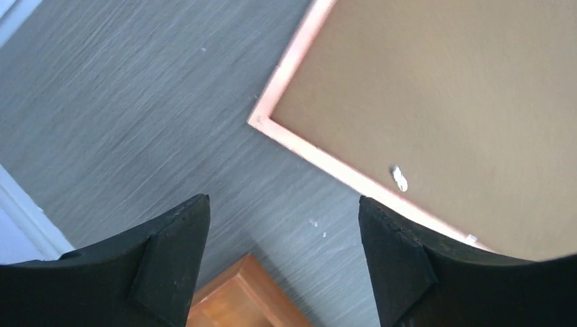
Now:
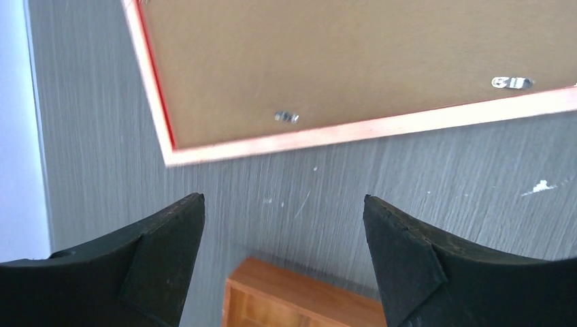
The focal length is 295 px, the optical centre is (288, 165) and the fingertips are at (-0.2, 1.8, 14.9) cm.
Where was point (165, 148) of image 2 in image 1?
[260, 110]
